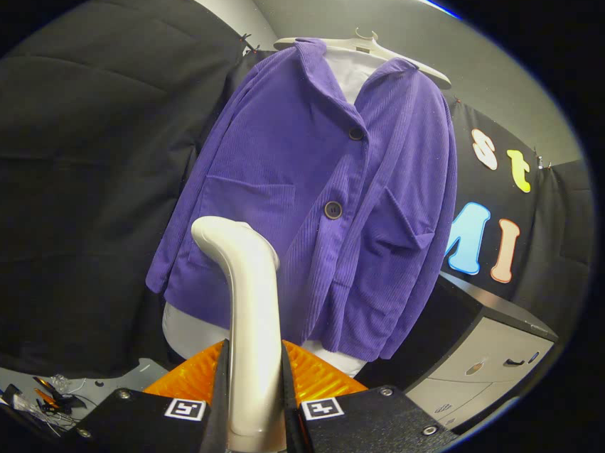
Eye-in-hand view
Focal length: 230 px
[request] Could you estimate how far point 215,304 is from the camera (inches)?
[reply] Approx. 10.7 in
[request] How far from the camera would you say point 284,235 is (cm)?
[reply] Approx. 27.6 cm
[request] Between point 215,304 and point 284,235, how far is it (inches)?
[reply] Approx. 5.5 in
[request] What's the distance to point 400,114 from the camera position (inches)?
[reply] Approx. 10.8 in
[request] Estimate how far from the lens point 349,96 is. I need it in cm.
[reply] Approx. 30.0 cm
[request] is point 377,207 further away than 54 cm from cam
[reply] No
